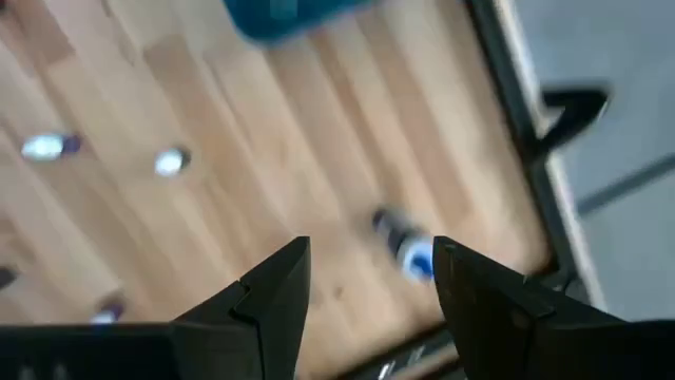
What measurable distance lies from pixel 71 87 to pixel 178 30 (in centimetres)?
10.2

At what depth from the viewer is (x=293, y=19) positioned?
0.823ft

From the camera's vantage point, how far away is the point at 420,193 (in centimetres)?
34.5

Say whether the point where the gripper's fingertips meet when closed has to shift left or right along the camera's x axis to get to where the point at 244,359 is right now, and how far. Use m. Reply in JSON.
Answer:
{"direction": "left", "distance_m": 0.026}

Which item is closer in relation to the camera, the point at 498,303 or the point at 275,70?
the point at 498,303

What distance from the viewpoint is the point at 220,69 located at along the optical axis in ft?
0.97

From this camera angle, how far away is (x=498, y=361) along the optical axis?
0.07m

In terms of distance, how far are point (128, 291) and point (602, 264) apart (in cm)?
132.7

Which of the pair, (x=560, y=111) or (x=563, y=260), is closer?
(x=560, y=111)

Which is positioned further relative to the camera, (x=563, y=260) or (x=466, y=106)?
(x=563, y=260)

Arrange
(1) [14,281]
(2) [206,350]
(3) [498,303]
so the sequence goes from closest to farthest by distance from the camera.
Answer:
(2) [206,350], (3) [498,303], (1) [14,281]

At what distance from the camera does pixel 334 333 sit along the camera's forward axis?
1.210ft

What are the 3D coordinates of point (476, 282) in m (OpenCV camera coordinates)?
(0.030, 0.021, 0.077)

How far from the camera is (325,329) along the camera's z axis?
0.37 metres

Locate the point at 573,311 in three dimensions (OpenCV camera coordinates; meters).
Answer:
(0.041, 0.021, 0.060)

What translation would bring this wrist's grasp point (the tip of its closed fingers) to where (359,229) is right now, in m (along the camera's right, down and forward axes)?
(0.007, 0.020, 0.237)

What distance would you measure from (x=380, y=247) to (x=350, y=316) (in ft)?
0.27

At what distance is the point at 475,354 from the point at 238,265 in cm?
29.4

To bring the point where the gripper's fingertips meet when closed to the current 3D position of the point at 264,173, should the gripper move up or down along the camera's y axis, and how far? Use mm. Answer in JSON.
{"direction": "up", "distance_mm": 35}

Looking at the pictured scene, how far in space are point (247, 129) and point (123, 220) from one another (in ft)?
0.47

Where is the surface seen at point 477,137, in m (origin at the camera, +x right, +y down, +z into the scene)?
(0.135, -0.053, 0.339)

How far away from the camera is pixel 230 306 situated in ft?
0.21

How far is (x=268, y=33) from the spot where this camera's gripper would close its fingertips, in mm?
190

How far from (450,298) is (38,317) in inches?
16.04

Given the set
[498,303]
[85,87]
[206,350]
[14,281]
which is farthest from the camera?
[14,281]

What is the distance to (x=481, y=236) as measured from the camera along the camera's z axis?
0.36 meters

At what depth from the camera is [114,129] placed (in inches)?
11.65
